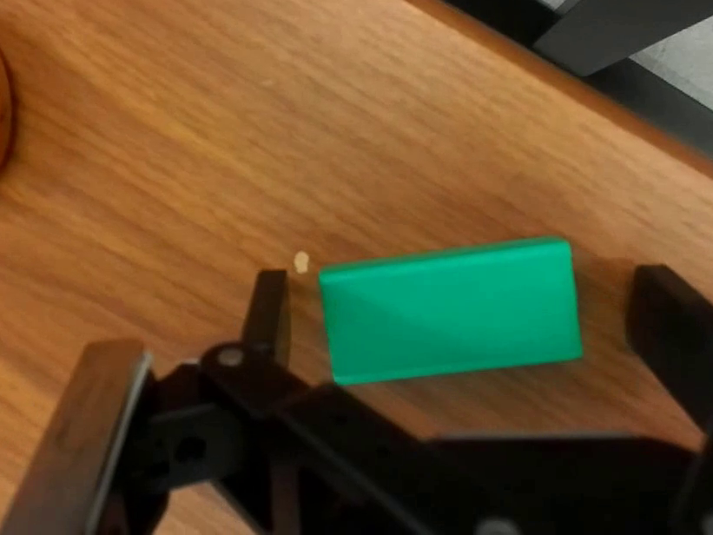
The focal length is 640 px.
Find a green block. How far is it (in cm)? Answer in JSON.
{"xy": [457, 310], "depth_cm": 15.2}
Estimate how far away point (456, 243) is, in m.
0.169
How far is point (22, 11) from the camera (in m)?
0.174
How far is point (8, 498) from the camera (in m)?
0.188
